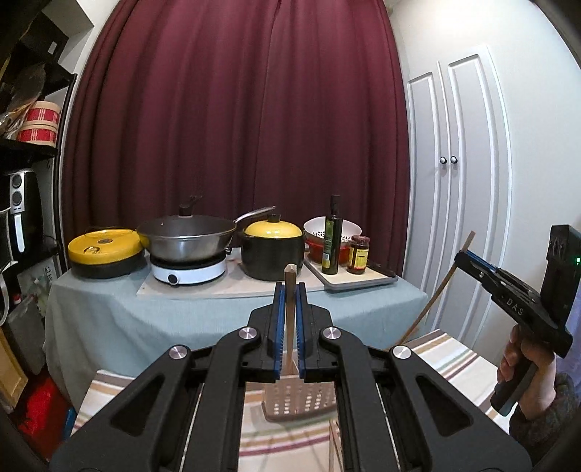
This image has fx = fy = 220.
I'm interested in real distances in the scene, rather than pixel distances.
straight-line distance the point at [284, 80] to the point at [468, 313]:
137 centimetres.
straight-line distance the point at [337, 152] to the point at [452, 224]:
67 centimetres.
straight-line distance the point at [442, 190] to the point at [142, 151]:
141 centimetres.
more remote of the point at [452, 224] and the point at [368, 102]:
The point at [368, 102].
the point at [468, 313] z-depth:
72 centimetres.
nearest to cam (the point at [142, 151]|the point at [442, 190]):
The point at [142, 151].
